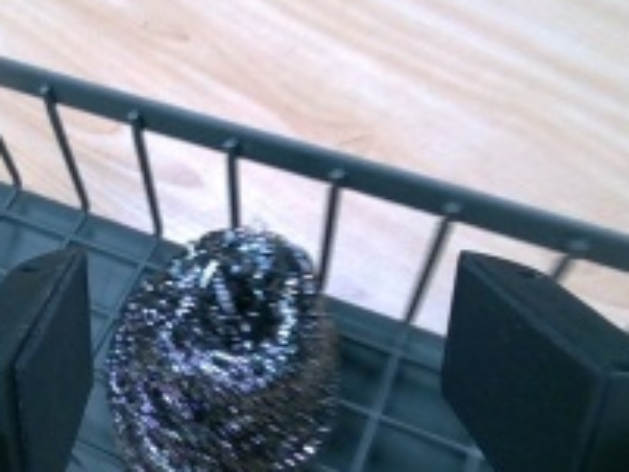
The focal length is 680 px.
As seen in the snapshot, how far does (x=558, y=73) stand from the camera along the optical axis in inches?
13.05

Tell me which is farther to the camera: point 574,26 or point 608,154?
point 574,26

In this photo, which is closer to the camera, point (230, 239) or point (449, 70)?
point (230, 239)

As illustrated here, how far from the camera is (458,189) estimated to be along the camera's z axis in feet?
0.516

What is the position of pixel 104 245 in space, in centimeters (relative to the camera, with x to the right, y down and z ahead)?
(-7.2, 0.3, 22.5)

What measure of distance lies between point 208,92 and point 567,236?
20.2 centimetres

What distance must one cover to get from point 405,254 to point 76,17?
209 mm

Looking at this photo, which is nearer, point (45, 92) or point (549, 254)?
point (45, 92)

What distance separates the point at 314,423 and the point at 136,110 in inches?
3.50

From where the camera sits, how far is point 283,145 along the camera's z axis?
0.163 m

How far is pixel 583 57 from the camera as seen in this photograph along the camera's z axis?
338 mm

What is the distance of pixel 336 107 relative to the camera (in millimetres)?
313

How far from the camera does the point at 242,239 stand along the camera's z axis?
0.153 meters

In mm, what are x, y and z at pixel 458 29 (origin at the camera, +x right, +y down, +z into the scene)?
(67, -99, 346)

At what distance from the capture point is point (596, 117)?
0.316 metres

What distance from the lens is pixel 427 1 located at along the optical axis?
35.7cm

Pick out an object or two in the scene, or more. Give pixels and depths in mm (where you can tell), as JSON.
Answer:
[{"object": "dark grey wire basket", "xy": [179, 114]}, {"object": "steel wool scourer", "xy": [226, 373], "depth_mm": 132}]

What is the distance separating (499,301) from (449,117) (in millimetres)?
231
